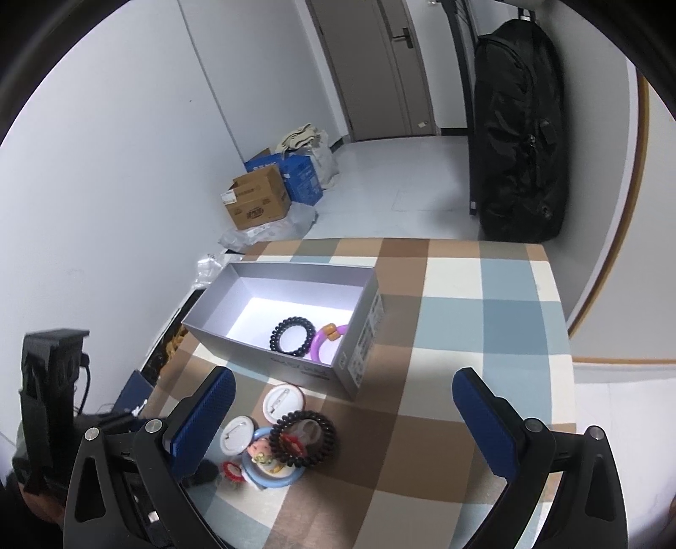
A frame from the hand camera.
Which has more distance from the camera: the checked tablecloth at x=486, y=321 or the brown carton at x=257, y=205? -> brown carton
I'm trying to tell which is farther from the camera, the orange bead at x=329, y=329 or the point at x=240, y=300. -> point at x=240, y=300
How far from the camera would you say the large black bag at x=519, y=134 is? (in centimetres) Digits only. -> 26.7
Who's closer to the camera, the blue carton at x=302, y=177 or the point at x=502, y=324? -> point at x=502, y=324
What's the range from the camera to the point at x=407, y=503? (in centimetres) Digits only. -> 13.2
